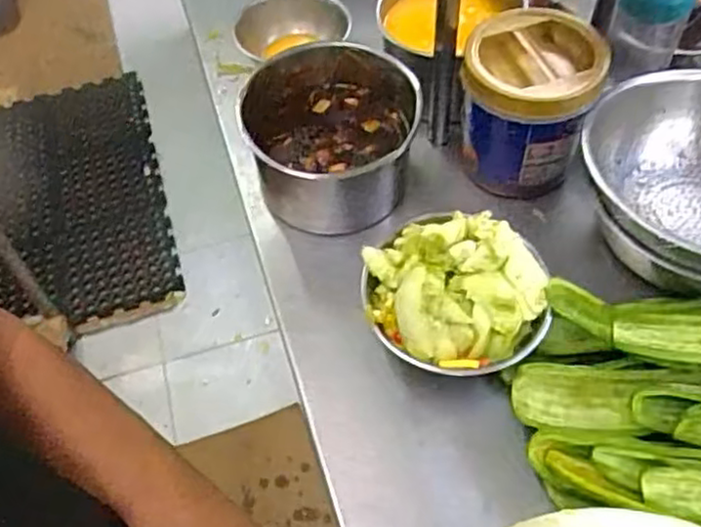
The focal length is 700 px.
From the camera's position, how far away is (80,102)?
2.499 metres

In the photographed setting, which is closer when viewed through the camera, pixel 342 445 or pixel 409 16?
pixel 342 445

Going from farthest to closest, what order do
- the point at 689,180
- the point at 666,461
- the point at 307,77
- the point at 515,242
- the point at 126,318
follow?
the point at 126,318 > the point at 307,77 > the point at 689,180 > the point at 515,242 > the point at 666,461

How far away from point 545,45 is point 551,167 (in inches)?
5.08

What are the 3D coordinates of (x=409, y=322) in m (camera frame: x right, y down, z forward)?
(0.052, 0.052, 0.638)

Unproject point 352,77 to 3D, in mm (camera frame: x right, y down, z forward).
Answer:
(2, -221, 817)

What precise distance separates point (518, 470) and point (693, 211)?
324mm

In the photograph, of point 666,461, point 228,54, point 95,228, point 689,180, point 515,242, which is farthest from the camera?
point 95,228

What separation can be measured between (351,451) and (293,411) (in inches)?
39.93

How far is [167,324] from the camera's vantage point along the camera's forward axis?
1826 mm

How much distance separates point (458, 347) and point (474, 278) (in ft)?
0.210

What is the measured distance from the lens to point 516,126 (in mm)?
740

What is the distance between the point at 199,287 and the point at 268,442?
0.491 metres

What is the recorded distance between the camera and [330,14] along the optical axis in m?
0.967

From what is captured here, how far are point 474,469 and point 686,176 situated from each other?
38.1 centimetres

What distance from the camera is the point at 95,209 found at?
2138 mm

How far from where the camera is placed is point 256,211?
2.730ft

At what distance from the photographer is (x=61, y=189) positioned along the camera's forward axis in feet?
7.270

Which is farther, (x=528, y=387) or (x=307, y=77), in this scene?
(x=307, y=77)

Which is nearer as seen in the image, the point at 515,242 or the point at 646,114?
the point at 515,242

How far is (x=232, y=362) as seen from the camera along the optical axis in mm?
1750

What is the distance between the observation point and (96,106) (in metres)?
2.468

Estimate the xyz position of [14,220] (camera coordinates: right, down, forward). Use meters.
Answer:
(-1.055, -0.134, 2.124)
